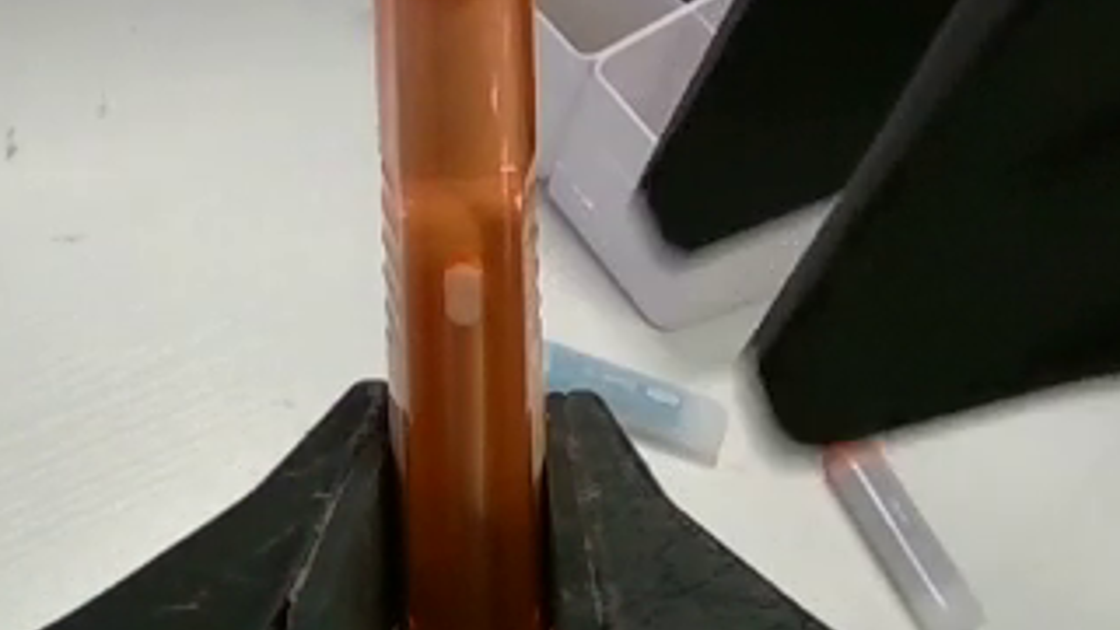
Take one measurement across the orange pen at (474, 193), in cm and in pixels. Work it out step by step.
Actual size ≈ 1.2 cm
Opposite edges: (383, 197), (533, 191)
Apparent size = √((533 - 383)² + (197 - 191)²) = 150 px
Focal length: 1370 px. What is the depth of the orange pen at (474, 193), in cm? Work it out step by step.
Depth = focal length × actual size / apparent size = 1370 × 1.2 / 150 = 11.0 cm
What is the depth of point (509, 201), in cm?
10.8
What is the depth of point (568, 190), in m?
0.58
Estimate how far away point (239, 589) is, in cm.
9.0
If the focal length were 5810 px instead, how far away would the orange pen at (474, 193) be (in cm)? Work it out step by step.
Depth = focal length × actual size / apparent size = 5810 × 1.2 / 150 = 46.5 cm
